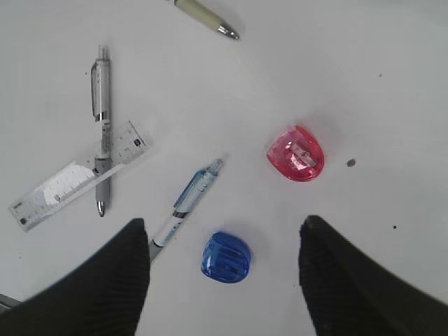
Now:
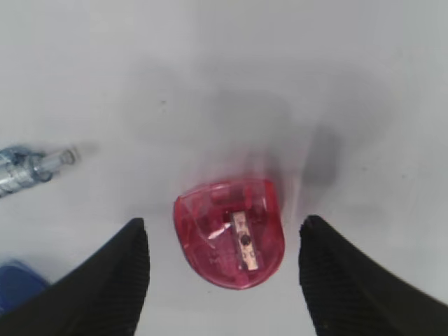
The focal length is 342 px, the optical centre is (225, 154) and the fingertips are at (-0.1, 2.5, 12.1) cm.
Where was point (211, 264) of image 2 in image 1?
[292, 170]
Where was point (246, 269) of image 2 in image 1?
[307, 166]
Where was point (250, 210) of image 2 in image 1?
[305, 136]
